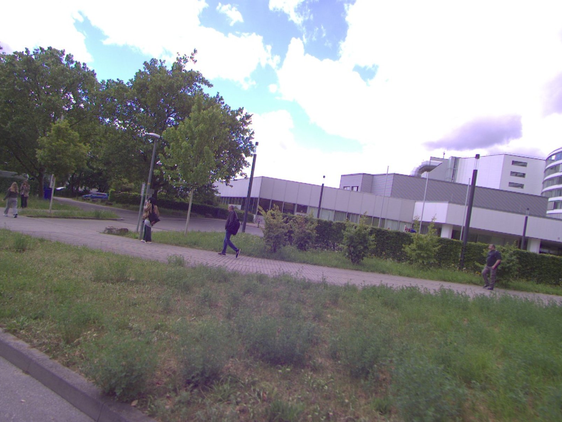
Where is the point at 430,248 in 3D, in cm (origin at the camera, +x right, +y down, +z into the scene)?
(637, 152, 1457)

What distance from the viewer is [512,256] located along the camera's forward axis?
559 inches

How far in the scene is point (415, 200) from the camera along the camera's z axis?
48107 millimetres

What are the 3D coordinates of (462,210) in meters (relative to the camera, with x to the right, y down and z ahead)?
(20.58, -0.03, 38.88)

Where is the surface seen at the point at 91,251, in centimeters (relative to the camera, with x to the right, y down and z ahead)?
(-478, 98, 879)

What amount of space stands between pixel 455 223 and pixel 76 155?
121 feet

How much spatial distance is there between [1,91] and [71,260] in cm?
2703

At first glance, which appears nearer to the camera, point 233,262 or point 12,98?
point 233,262

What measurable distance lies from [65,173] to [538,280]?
26.1 meters

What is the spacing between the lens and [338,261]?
1411 cm

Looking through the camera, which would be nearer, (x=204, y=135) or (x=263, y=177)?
(x=204, y=135)

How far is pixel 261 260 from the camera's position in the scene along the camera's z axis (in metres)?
12.1

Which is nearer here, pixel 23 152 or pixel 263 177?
pixel 23 152

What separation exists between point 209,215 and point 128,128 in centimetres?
1260

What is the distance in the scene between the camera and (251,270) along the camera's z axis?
9.93 meters

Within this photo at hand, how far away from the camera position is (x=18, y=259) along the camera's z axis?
670 centimetres

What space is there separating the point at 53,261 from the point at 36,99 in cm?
3017

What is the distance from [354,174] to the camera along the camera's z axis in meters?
54.6

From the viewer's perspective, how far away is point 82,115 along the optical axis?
1333 inches

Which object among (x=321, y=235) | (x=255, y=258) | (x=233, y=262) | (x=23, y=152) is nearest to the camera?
(x=233, y=262)

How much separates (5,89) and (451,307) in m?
33.6

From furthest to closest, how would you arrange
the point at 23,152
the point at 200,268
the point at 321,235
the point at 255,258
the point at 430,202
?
the point at 430,202 → the point at 23,152 → the point at 321,235 → the point at 255,258 → the point at 200,268

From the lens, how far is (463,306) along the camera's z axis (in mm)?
6785
